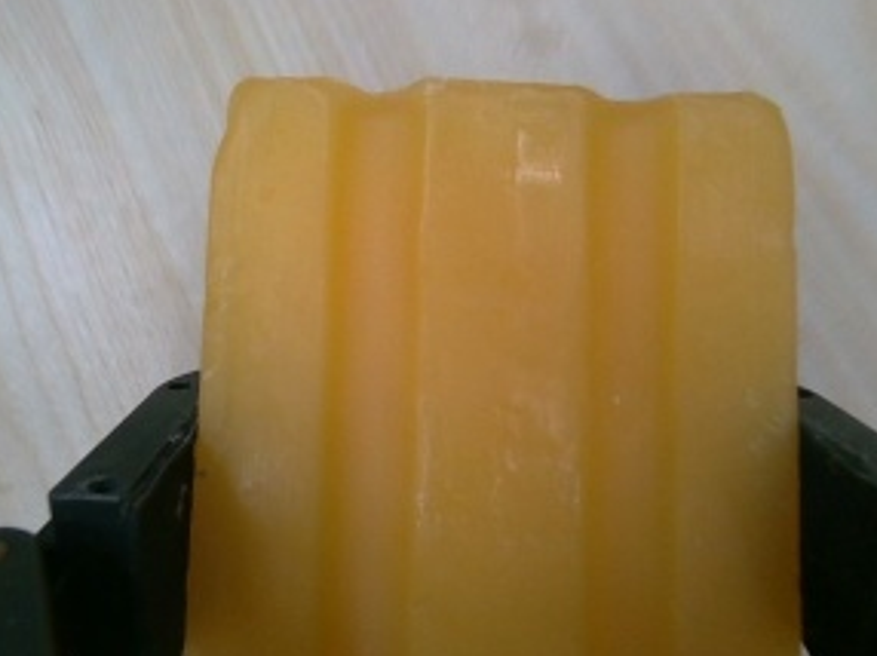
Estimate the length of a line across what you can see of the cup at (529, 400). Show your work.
True span ≈ 6.9 cm
Edges: (200, 400), (795, 400)
Span in the image = 795 - 200 = 595 px
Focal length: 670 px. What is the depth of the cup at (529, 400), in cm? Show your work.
Distance = focal length * true span / span in the image = 670 * 6.9 / 595 = 7.8 cm
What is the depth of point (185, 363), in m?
0.120
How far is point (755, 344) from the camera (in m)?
0.077
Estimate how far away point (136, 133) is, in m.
0.124
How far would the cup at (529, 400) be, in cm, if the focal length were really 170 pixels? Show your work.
Distance = focal length * true span / span in the image = 170 * 6.9 / 595 = 2.0 cm
